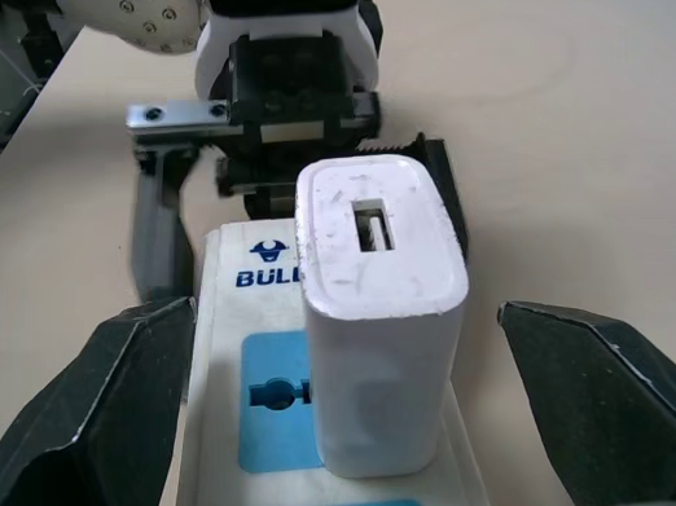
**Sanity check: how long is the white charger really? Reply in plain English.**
About 2.3in, I think.

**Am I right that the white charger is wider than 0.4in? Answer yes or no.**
yes

